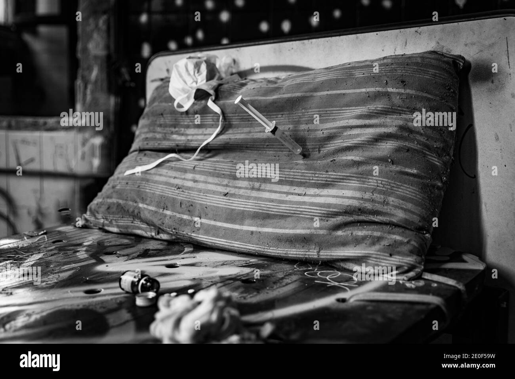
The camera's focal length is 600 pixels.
In this image, the depth of the white string at (x=178, y=156) is roughly 99.6 centimeters.
Looking through the camera, the dirty pillow at (x=287, y=190) is about 86.0 centimeters away.
Measured from the camera, the syringe at (x=269, y=126) is 90.3 centimeters away.
The picture puts point (x=119, y=235) at a depth of 102.5 centimeters.
The distance between the camera and point (x=329, y=76) comes out to 90.1 centimeters.
The estimated depth of point (x=331, y=221) from the camera is 81.0 centimeters.
